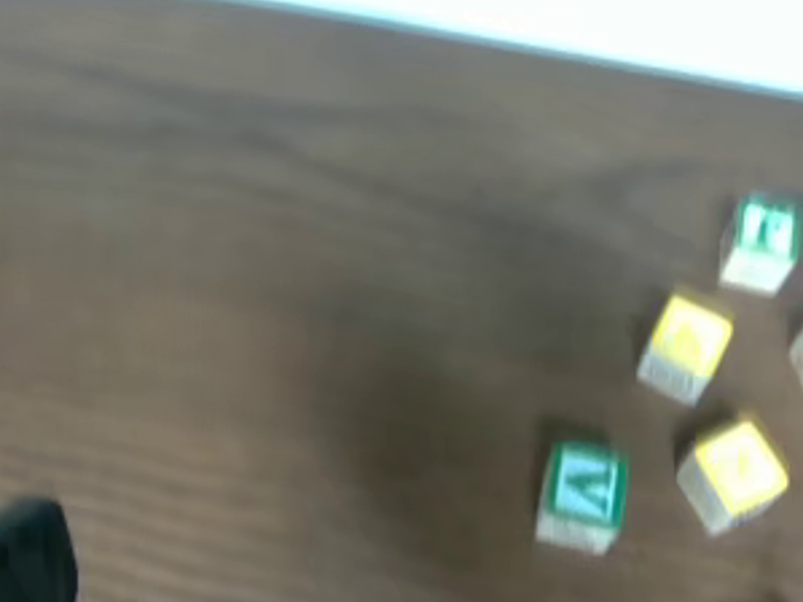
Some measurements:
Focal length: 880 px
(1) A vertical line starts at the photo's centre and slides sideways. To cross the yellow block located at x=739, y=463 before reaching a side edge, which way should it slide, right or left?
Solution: right
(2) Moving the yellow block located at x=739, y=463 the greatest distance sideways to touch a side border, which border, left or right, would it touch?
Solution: left
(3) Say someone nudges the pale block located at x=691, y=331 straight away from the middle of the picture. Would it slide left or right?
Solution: right
